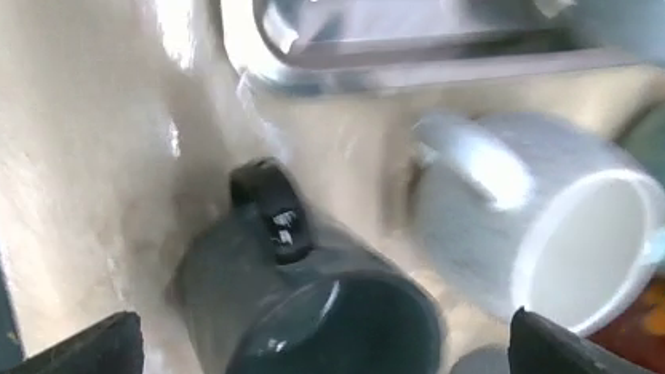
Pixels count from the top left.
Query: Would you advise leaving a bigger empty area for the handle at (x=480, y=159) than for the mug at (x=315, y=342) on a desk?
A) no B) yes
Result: A
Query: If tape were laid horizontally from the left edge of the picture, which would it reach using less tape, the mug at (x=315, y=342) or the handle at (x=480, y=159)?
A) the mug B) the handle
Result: A
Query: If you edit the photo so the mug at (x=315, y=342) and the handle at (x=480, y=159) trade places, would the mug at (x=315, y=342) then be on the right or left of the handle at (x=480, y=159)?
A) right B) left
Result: A
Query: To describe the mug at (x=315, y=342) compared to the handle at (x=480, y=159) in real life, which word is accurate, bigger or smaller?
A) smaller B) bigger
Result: B
